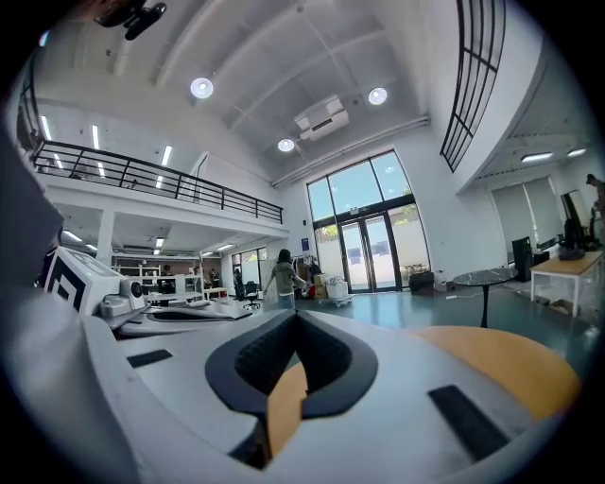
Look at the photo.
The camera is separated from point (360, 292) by 407.5 centimetres.
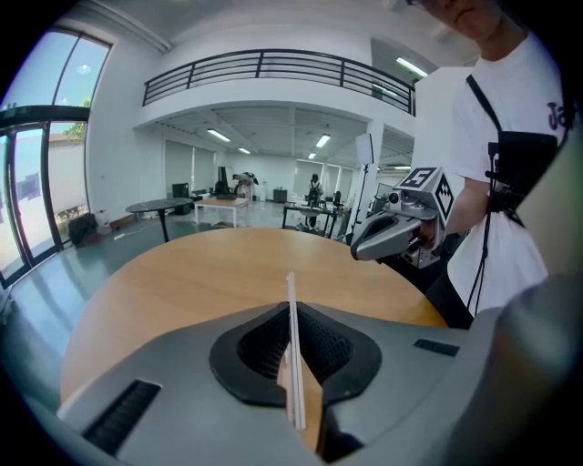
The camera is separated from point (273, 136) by 392.8 centimetres.
